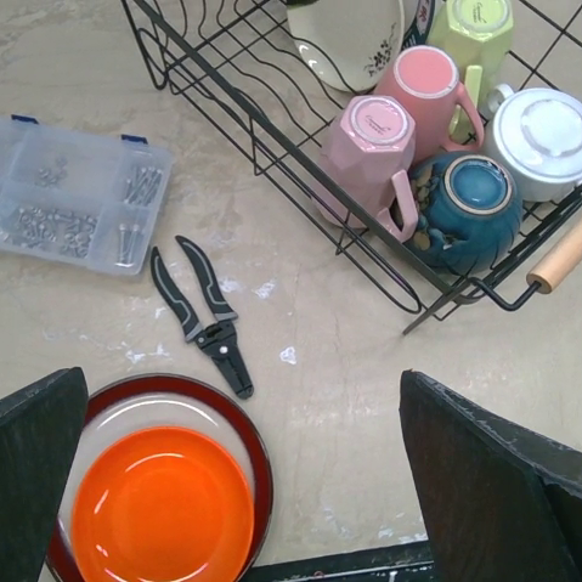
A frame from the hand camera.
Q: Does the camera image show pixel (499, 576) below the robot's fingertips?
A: Yes.
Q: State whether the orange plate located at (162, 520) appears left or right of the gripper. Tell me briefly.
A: I'd say left.
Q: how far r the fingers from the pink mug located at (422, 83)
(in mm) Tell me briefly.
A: Around 396 mm, I'd say.
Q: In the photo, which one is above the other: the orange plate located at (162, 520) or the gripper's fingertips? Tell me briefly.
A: The gripper's fingertips appear above the orange plate located at (162, 520) in the photo.
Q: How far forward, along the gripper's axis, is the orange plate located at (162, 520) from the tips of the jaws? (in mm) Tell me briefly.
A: That'd be 73 mm.
